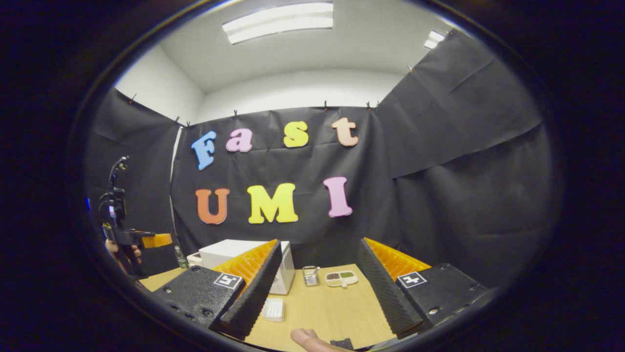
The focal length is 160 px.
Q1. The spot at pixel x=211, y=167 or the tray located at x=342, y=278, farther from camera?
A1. The spot at pixel x=211, y=167.

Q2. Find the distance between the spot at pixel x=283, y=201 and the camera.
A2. Around 1108 millimeters.

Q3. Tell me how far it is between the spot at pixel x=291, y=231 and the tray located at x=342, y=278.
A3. Around 523 millimeters.

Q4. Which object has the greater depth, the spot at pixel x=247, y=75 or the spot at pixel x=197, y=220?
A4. The spot at pixel x=247, y=75.

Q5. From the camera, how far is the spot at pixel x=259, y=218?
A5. Around 1070 millimeters.

